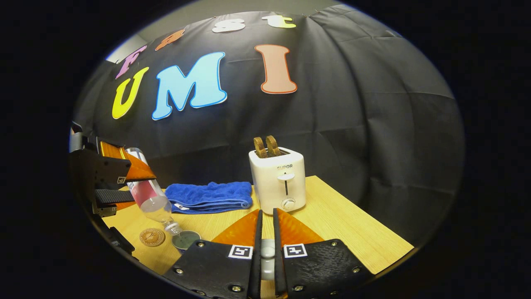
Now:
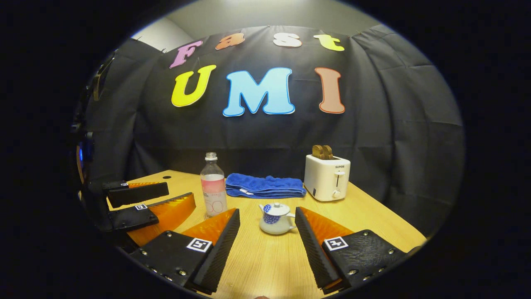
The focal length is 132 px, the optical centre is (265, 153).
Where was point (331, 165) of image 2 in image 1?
[272, 167]
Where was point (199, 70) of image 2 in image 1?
[134, 76]
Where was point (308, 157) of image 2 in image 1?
[250, 154]
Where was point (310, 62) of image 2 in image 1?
[251, 42]
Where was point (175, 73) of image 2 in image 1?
[118, 83]
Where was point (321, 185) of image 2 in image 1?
[265, 193]
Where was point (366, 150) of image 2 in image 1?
[331, 134]
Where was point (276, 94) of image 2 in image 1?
[205, 83]
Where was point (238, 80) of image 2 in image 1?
[167, 77]
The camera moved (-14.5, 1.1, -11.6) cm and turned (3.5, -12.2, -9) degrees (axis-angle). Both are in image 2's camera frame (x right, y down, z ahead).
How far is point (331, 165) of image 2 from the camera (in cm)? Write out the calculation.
In image 1: (272, 167)
Lens distortion: too large to triangulate
Estimated depth ≈ 38.3 cm
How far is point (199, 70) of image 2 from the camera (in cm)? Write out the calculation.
In image 1: (134, 76)
Lens distortion: too large to triangulate
Estimated depth ≈ 58.8 cm
